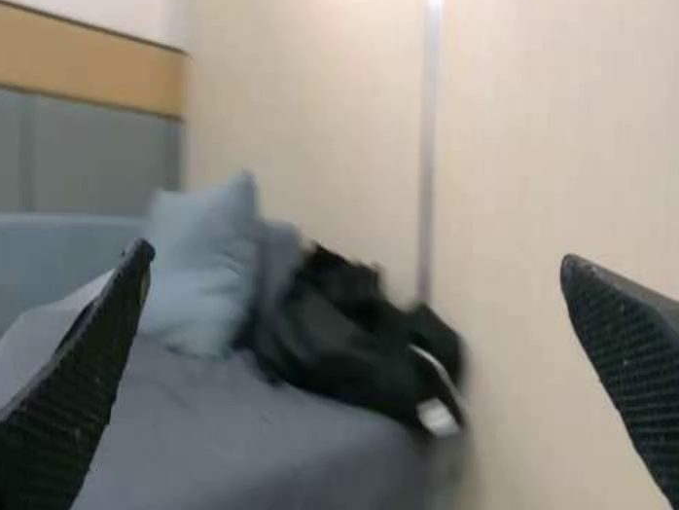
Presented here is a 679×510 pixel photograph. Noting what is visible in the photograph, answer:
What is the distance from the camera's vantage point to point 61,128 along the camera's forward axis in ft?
5.79

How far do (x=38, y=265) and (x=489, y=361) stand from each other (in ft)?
4.89

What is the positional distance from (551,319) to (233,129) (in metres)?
1.22

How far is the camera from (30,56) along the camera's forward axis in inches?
66.31

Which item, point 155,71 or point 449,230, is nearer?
point 449,230

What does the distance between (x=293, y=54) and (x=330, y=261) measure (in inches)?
22.40

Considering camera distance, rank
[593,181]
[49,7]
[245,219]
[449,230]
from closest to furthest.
[593,181]
[449,230]
[245,219]
[49,7]

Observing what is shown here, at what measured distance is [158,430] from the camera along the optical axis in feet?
2.47

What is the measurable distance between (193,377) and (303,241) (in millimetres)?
503

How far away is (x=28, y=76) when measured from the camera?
5.522ft

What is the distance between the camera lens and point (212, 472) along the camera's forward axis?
0.63 metres

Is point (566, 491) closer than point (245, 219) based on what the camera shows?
Yes

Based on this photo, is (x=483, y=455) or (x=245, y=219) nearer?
(x=483, y=455)

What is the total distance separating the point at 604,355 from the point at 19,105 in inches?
79.42

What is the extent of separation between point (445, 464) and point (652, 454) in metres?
0.93

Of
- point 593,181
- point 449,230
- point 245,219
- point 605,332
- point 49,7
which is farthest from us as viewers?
point 49,7

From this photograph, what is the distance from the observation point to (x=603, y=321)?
106 millimetres

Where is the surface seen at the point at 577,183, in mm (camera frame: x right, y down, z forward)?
(419, -93, 859)

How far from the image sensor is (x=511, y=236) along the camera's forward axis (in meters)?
0.95

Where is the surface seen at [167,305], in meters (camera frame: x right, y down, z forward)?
(-0.477, 0.107, 1.303)

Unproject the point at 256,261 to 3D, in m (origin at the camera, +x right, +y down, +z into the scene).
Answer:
(-0.230, 0.016, 1.306)

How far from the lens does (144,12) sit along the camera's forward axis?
1.93 metres

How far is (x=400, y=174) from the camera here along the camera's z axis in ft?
3.80
